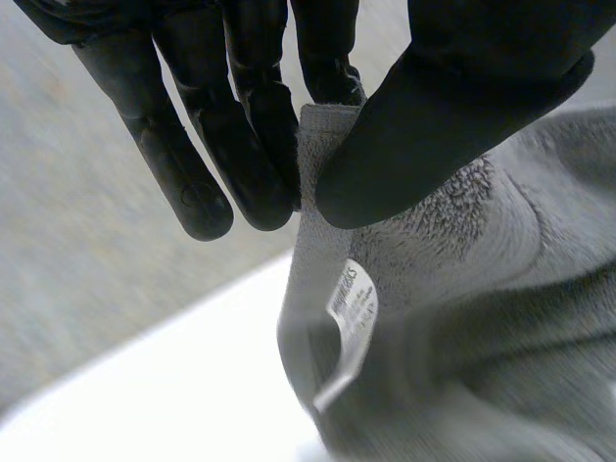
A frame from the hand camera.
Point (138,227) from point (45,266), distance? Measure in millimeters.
147 mm

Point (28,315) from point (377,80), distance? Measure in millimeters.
748 mm

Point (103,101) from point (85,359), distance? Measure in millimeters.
418 mm

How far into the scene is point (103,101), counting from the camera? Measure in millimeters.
600 mm

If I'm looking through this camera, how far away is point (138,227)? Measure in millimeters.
639 mm

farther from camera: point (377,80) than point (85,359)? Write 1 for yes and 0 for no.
1

